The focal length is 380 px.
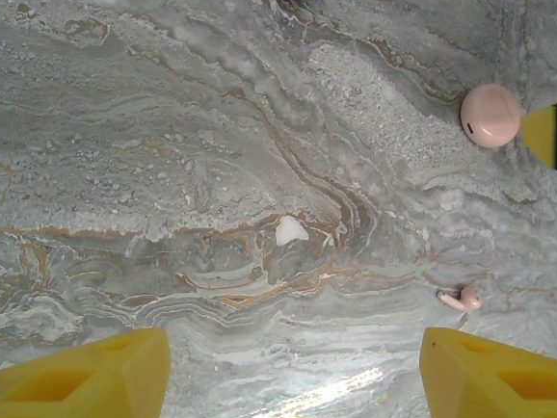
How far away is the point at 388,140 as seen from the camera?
0.268 m

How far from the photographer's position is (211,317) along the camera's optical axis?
215 millimetres

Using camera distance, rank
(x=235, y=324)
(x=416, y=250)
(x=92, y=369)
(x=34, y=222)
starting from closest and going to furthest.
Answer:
(x=92, y=369), (x=34, y=222), (x=235, y=324), (x=416, y=250)

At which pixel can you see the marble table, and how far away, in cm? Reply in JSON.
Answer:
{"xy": [169, 168], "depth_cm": 21.5}

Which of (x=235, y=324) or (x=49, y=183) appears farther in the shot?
(x=235, y=324)

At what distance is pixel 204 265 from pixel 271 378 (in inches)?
3.06

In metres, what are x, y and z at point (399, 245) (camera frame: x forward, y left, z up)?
(0.262, -0.085, -0.025)

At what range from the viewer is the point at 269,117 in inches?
9.39

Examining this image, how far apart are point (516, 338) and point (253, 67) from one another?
11.15 inches

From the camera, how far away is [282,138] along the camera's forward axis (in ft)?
0.788

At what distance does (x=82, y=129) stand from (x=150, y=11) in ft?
0.266

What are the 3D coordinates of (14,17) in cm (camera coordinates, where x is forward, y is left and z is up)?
(19.7, 13.6, 9.9)

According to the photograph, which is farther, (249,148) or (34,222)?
(249,148)

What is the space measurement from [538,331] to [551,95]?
20.9 cm

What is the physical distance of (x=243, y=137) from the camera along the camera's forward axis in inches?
9.12

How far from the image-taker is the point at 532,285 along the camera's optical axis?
30.2 centimetres

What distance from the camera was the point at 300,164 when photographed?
0.243 meters

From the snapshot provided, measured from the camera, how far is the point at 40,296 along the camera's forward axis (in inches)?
7.44
